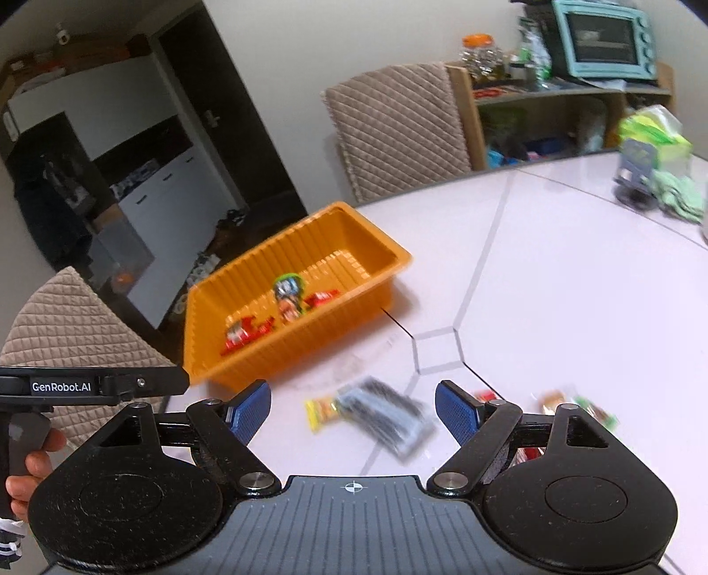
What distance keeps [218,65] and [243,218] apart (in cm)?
151.6

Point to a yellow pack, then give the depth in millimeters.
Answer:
(322, 411), 306 millimeters

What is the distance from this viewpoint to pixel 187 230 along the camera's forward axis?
2.416 m

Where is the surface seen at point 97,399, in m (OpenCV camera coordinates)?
(-0.133, 0.049, 0.128)

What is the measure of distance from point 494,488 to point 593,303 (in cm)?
32.5

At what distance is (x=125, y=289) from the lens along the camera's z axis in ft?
5.997

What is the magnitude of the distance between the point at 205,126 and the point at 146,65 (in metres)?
0.926

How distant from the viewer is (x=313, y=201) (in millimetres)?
1515

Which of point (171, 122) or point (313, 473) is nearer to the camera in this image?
point (313, 473)

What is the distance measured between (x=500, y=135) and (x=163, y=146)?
2570mm

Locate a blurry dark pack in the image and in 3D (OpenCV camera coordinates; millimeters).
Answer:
[387, 416], at (28, 90, 259)

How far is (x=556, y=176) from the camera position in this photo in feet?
1.550

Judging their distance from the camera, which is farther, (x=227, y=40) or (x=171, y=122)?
(x=171, y=122)

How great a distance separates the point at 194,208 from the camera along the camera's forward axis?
2528 millimetres

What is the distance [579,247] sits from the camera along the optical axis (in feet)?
1.129

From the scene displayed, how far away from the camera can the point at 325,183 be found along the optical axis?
1.439 meters

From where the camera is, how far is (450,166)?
107.3 cm

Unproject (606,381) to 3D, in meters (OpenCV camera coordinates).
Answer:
(0.223, 0.067, 0.224)

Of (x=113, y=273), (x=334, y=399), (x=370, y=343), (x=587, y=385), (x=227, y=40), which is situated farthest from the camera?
(x=113, y=273)
